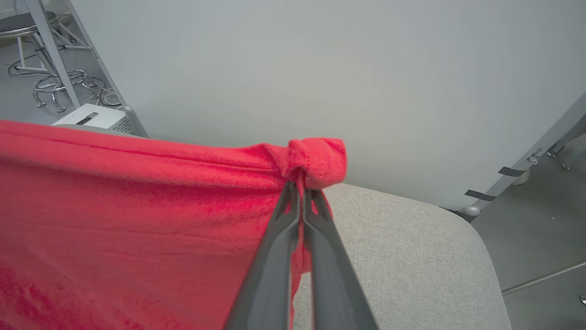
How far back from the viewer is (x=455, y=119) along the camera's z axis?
0.45 metres

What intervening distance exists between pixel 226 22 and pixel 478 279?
67.3 centimetres

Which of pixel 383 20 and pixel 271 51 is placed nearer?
pixel 383 20

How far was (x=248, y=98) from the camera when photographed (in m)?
0.60

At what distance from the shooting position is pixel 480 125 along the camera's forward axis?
17.16 inches

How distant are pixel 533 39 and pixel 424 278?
0.40 m

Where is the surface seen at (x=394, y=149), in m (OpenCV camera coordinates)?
(0.250, -0.037, 0.547)

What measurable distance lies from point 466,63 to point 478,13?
0.08 metres

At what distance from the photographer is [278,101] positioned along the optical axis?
22.53 inches

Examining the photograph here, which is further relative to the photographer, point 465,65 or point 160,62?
point 160,62

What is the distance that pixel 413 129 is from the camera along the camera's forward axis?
1.621ft

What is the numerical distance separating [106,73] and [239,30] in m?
0.58

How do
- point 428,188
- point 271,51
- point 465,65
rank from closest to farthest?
point 465,65, point 271,51, point 428,188

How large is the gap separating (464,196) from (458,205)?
0.121 ft

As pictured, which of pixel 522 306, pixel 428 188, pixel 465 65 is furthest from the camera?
pixel 522 306

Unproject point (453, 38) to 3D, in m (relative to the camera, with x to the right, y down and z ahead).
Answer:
(0.265, -0.208, 0.359)

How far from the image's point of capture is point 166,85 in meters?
0.69

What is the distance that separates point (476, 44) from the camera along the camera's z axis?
1.155 feet

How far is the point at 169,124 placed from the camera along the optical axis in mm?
822

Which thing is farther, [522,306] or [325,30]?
[522,306]

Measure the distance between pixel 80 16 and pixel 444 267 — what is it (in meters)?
1.07

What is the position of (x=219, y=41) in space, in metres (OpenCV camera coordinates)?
(-0.168, -0.287, 0.517)

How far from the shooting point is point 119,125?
932mm
